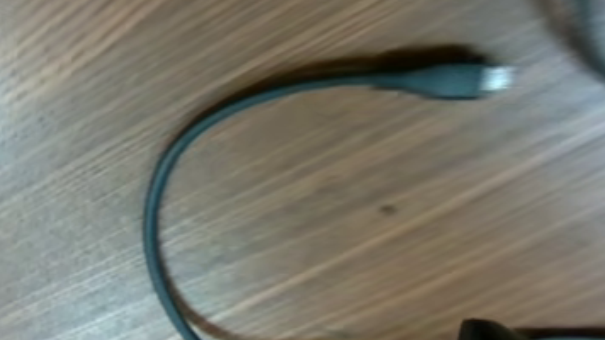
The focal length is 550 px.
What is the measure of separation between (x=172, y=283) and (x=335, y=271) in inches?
2.74

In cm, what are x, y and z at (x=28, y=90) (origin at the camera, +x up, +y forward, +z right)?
(2.8, 18.6, -9.9)

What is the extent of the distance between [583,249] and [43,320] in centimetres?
23.4

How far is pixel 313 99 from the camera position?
7.89 inches

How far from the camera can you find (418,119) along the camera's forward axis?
208mm

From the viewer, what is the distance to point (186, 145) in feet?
0.67

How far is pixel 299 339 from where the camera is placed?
0.840ft

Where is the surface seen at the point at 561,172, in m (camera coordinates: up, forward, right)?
(-0.001, 0.226, 0.098)

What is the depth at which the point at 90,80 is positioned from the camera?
187mm

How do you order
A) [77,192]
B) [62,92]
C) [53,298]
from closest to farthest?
1. [62,92]
2. [77,192]
3. [53,298]

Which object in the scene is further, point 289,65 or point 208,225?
point 208,225

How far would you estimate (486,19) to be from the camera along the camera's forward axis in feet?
0.63

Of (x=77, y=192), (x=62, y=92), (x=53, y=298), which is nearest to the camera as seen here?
(x=62, y=92)

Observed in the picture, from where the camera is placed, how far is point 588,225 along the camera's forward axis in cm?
23.9

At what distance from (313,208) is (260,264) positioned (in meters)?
0.03

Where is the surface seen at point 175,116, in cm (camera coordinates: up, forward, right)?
(2.0, 19.7, -4.7)

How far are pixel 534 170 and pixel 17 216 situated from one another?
204 mm

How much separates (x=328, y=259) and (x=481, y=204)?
6.4cm

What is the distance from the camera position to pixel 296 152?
8.26 inches

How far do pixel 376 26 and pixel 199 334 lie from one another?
0.507ft

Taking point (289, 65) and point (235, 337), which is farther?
point (235, 337)

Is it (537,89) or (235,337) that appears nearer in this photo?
(537,89)

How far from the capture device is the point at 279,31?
7.35 inches
